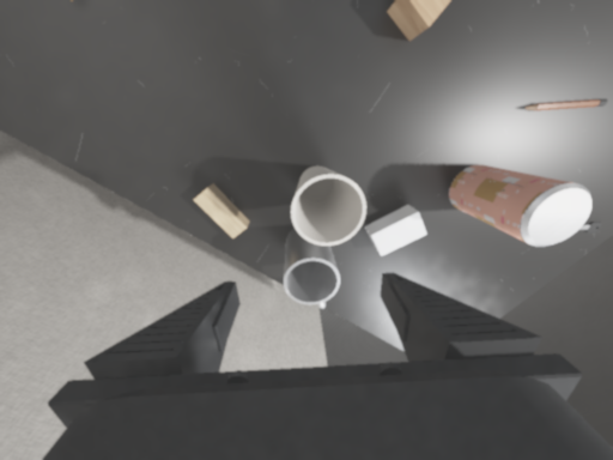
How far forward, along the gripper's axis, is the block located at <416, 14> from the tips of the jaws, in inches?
7.8 inches.
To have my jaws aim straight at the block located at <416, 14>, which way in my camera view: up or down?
Up.
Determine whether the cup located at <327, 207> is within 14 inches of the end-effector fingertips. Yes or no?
Yes.
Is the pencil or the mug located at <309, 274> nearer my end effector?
The mug.
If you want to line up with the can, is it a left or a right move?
Right.
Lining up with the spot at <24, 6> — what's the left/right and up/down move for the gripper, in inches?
10.9 inches left, then 7.0 inches up.
